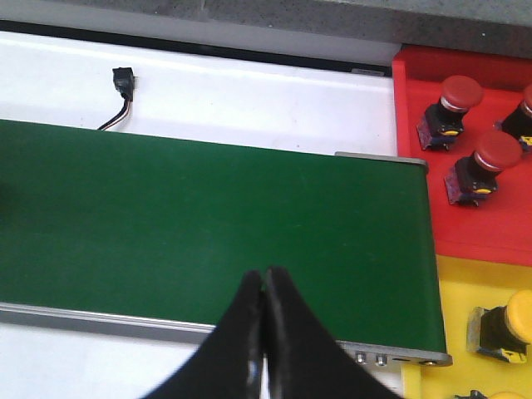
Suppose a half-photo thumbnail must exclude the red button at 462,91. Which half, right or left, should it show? Left
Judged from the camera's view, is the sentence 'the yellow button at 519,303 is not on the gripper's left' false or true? True
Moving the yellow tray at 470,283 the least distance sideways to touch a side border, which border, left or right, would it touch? Right
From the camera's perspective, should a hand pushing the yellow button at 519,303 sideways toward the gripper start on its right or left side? Right
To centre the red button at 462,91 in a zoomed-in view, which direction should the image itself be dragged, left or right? Left
